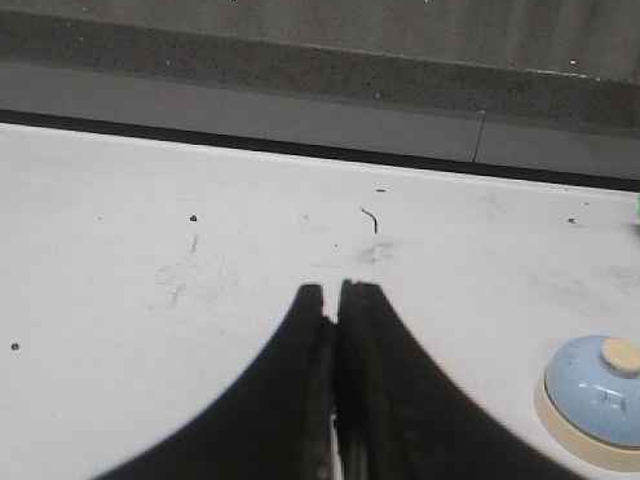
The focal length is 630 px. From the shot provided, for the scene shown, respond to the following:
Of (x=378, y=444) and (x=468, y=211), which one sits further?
(x=468, y=211)

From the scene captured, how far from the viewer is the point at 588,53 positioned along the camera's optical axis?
0.520 m

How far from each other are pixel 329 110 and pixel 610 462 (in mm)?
321

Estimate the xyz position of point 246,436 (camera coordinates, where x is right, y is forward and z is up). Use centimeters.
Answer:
(-0.8, 7.1, -2.1)

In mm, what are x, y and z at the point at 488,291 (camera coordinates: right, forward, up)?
(106, 401, -32)

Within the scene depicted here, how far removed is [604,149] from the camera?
19.97 inches

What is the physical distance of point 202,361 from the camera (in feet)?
1.094

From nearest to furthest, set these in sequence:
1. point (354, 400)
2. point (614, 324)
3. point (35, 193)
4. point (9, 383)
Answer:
point (354, 400), point (9, 383), point (614, 324), point (35, 193)

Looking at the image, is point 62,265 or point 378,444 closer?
point 378,444

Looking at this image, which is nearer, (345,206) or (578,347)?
(578,347)

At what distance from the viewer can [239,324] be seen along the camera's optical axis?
358 millimetres

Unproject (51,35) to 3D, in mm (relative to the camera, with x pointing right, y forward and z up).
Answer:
(-207, 489, 158)

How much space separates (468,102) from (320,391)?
1.440ft

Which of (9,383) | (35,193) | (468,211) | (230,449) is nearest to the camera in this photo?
(230,449)

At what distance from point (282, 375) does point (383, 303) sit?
29 millimetres

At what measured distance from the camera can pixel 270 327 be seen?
1.173 feet

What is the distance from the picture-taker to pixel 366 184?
1.642 ft

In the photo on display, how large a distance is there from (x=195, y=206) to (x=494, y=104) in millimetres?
243

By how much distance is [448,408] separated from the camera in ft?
0.257

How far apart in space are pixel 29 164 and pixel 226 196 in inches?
5.89

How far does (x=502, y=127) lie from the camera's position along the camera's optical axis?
0.505 metres

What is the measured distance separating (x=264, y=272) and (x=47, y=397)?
5.44 inches

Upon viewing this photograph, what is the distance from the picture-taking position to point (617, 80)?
1.538 feet
